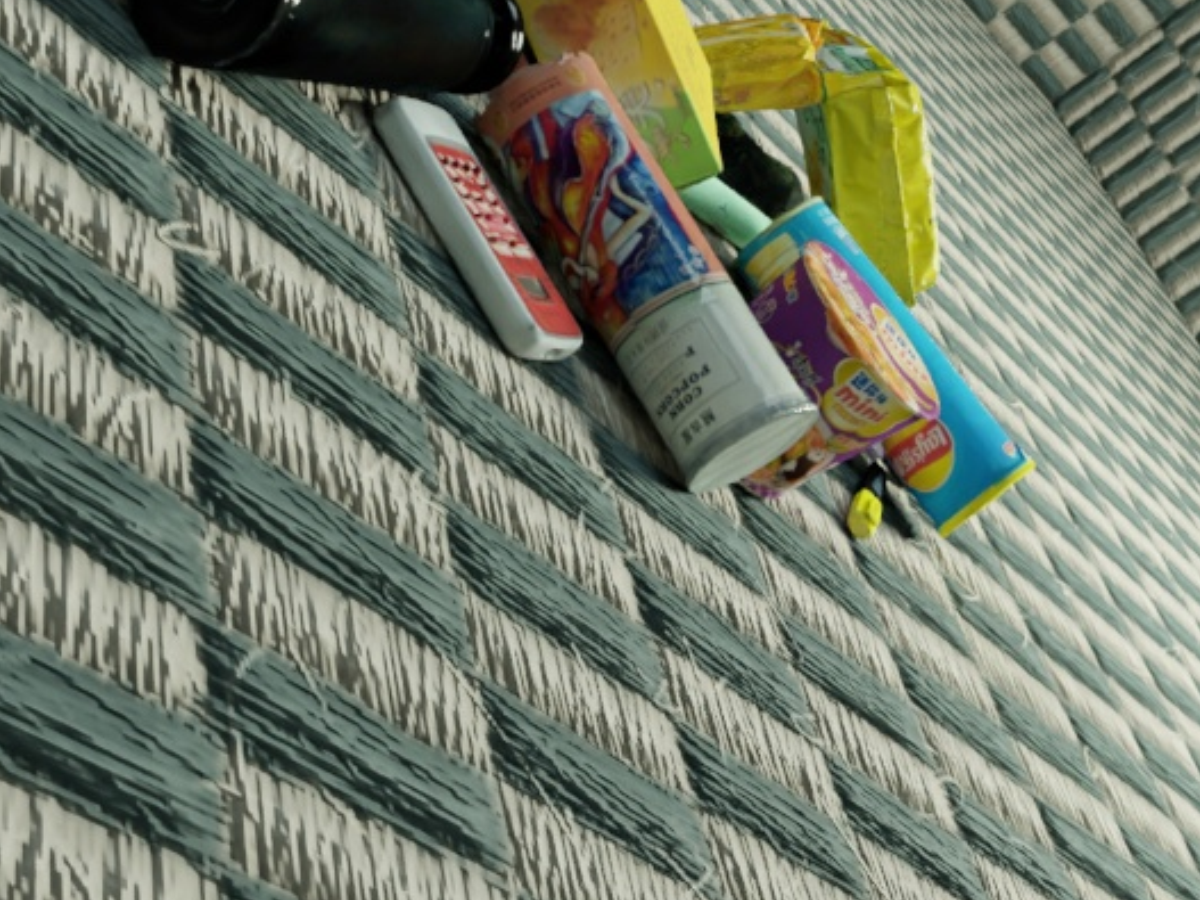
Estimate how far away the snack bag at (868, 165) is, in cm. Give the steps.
Opposite edges: (865, 39), (896, 290)
Physical size across the line of sight ≈ 17.5 cm
Size in the image = √((896 - 865)² + (290 - 39)²) = 253 px
Focal length ≈ 2090 px
Depth = focal length × physical size / size in the image = 2090 × 17.5 / 253 = 144.6 cm
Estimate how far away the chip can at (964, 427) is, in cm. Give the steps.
Opposite edges: (769, 225), (990, 504)
Physical size across the line of sight ≈ 21.5 cm
Size in the image = √((990 - 769)² + (504 - 225)²) = 356 px
Depth = focal length × physical size / size in the image = 2090 × 21.5 / 356 = 126.2 cm
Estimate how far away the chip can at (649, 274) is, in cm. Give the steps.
Opposite edges: (513, 77), (763, 466)
Physical size across the line of sight ≈ 22.1 cm
Size in the image = √((763 - 513)² + (466 - 77)²) = 462 px
Depth = focal length × physical size / size in the image = 2090 × 22.1 / 462 = 100.0 cm
